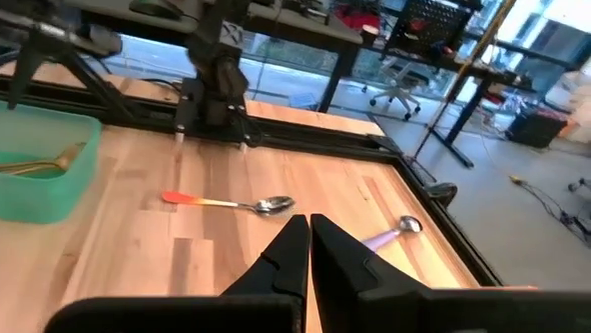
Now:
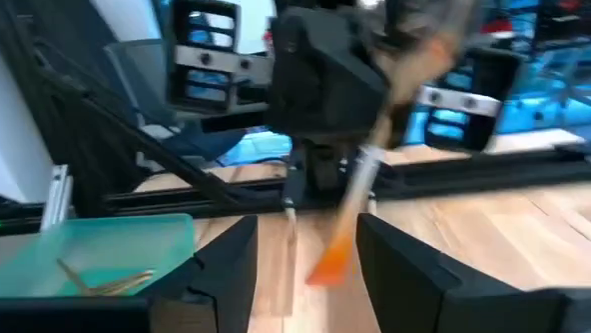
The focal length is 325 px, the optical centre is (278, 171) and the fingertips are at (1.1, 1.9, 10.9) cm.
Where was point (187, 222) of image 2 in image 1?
[94, 126]
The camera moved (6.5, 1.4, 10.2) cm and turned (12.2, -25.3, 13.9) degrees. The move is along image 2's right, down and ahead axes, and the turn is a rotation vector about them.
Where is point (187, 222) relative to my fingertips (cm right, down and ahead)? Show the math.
Match in image 1: (94, 126)
Lens distortion: small
Without the rotation = (94, 126) rotated by (-12.2, 25.3, -13.9) degrees = (256, 221)
Parallax in x = 256 - 187 = 69 px
Pixels from centre = 256 - 278 = -22 px
Depth = (focal length · move right - pixels from centre · move ahead) / parallax = (325 · 6.5 - (-22) · 10.2) / 69 = (2112.5 - (-224.4)) / 69 = 2336.9 / 69 = 33.9 cm
Right of the camera = (x - centre x) · depth / focal length = (187 - 278) · 33.9 / 325 = -9.5 cm
Down from the camera = (y - centre y) · depth / focal length = (222 - 171) · 33.9 / 325 = 5.3 cm
Offset = (right, down, depth) - fingertips = (-9.5, 5.3, 33.9) - (1.1, 1.9, 10.9) = (-10.6, 3.4, 23.0) cm
If I closed now, would that point be between the fingertips? no
